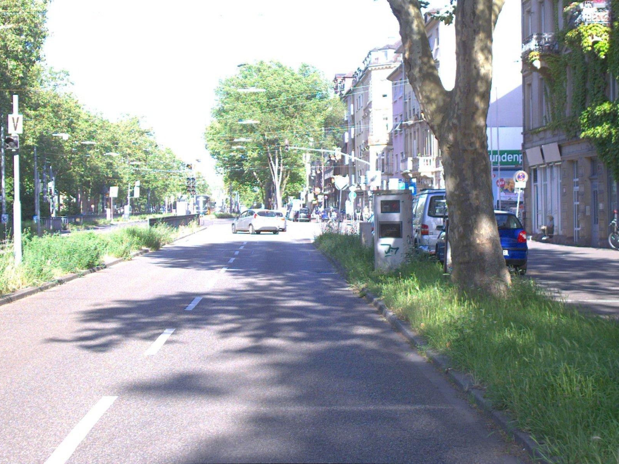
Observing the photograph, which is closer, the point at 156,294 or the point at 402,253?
the point at 156,294

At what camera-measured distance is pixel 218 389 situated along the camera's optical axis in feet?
37.1

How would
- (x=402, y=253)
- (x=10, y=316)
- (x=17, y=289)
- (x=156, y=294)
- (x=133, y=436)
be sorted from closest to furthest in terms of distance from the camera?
(x=133, y=436), (x=10, y=316), (x=17, y=289), (x=156, y=294), (x=402, y=253)

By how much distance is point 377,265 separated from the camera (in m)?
28.8

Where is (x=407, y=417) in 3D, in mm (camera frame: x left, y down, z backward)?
(-734, 1381, -9921)

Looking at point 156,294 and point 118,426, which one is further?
point 156,294

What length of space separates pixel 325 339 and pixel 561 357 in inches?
232

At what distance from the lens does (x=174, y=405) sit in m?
10.4

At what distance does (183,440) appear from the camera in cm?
886

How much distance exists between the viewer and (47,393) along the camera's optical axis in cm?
1106

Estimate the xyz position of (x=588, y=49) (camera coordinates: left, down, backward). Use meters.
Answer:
(-10.02, -6.51, -47.78)

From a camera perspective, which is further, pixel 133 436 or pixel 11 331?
pixel 11 331

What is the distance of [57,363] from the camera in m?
13.1

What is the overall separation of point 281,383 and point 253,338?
4171 mm

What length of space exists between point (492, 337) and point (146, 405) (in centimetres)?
360

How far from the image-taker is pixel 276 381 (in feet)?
39.1

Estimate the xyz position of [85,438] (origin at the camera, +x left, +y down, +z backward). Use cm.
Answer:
(151, 138, -891)

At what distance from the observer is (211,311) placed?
1996 cm

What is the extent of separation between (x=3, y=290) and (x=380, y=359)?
8057 millimetres

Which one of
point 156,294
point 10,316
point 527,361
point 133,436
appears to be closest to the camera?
point 133,436

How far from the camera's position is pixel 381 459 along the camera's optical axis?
818 centimetres

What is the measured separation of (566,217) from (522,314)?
42208 millimetres

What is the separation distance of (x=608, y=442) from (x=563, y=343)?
407 cm
